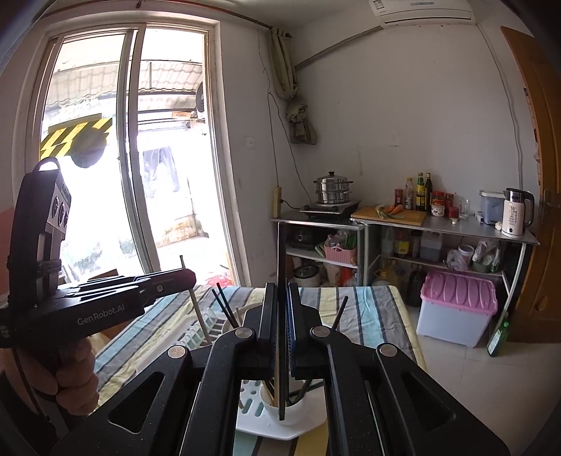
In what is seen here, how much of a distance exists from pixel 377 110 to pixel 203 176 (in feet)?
8.452

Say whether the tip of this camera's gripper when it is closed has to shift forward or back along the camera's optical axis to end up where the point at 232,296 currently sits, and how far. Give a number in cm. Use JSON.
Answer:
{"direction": "forward", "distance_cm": 50.0}

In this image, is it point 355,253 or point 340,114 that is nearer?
point 355,253

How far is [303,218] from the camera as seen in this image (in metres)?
1.517

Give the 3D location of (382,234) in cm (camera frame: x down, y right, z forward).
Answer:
(-0.8, 73.4, 141.1)

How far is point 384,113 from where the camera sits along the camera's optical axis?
4.193 feet

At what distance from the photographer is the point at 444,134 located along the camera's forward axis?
1.017 metres

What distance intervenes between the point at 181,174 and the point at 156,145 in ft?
1.970

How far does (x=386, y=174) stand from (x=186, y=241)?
122.95 inches

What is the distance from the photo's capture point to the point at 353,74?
129.9cm

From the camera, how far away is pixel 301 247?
5.520ft

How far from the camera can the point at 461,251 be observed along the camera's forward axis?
102.5 cm

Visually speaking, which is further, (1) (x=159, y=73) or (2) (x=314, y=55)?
(1) (x=159, y=73)

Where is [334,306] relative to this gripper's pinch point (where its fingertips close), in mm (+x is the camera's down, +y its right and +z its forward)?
(147, 143, 399)

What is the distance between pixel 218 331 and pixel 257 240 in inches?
45.40

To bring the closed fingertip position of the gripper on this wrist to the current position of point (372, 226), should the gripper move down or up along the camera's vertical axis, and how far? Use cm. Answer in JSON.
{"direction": "up", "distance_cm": 9.5}

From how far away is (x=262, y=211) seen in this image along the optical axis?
1.601 meters

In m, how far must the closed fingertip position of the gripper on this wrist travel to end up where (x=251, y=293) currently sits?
0.530

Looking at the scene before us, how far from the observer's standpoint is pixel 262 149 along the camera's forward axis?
150.9 cm

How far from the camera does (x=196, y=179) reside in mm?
3119

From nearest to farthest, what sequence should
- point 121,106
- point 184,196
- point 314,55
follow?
point 121,106
point 314,55
point 184,196

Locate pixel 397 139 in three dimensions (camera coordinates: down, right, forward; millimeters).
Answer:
(-694, 860, 1279)

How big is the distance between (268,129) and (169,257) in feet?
7.621

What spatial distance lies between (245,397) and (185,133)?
3.492 metres

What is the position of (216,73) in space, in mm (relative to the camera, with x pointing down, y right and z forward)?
(-1182, -455, 1206)

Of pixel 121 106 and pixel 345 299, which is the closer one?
pixel 345 299

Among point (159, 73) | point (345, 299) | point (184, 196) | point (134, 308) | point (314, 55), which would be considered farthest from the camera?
point (184, 196)
